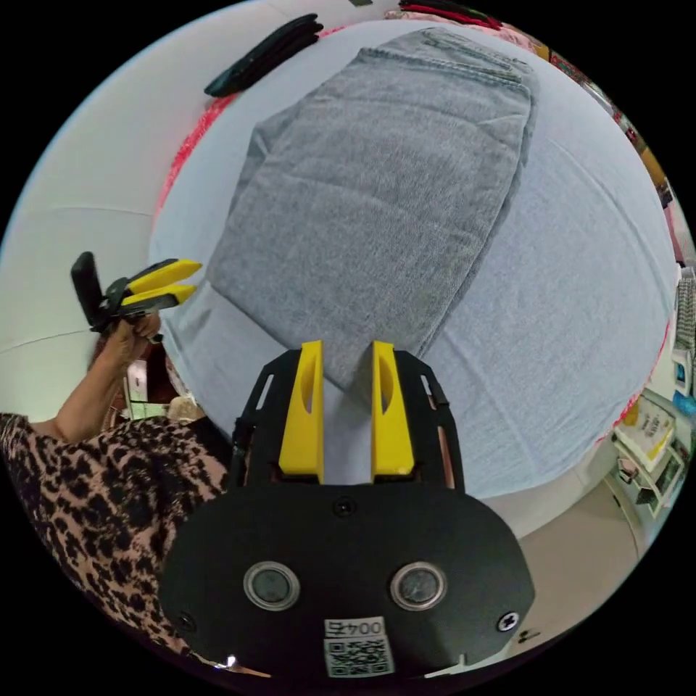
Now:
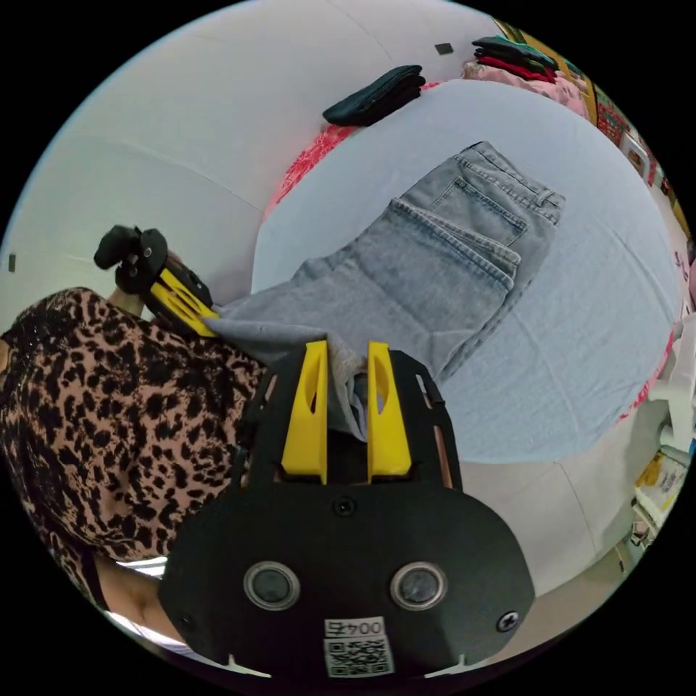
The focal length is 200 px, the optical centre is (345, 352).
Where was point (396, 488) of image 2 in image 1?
on the gripper
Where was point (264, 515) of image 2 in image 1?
on the gripper
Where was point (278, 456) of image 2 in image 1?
on the gripper
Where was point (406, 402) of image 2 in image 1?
on the gripper
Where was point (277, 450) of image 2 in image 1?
on the gripper
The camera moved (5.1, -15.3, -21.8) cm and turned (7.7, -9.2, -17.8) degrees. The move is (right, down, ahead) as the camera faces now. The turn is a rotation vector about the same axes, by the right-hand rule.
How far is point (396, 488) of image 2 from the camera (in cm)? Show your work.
Same point in image 1: it moves with the camera, so can't triangulate
Depth ≈ 4.8 cm
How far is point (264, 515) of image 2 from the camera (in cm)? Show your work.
Same point in image 1: it moves with the camera, so can't triangulate
Depth ≈ 4.1 cm
